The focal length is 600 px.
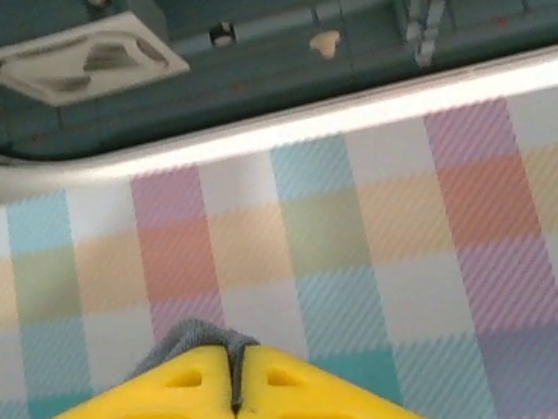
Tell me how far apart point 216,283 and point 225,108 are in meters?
3.217

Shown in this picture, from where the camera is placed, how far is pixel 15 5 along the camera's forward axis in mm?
2692

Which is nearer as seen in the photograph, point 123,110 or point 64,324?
point 64,324

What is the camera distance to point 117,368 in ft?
2.305

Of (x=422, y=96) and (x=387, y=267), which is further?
(x=422, y=96)

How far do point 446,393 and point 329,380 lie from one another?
611mm

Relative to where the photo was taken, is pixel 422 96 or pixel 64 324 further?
pixel 422 96

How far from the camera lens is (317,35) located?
3790 millimetres

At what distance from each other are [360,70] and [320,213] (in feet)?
11.821

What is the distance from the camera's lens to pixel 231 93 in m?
3.809

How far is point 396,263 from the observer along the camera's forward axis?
26.03 inches

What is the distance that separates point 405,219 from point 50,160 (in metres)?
4.110

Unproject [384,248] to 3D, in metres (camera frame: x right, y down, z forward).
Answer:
(0.113, 0.041, 0.664)

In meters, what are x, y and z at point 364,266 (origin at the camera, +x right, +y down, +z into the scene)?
(0.092, 0.061, 0.667)

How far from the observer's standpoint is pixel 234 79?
3812mm

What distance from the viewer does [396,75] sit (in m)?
4.423

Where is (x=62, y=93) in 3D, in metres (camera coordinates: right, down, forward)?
(-1.284, -0.688, 3.405)

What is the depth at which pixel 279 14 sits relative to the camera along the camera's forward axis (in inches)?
138.89

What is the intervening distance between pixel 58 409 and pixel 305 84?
332.4 centimetres

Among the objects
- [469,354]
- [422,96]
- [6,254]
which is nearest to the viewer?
[469,354]

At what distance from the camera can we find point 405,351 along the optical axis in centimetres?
65.5

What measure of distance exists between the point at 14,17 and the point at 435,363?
2714 mm

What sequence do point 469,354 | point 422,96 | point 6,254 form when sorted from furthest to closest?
point 422,96
point 6,254
point 469,354
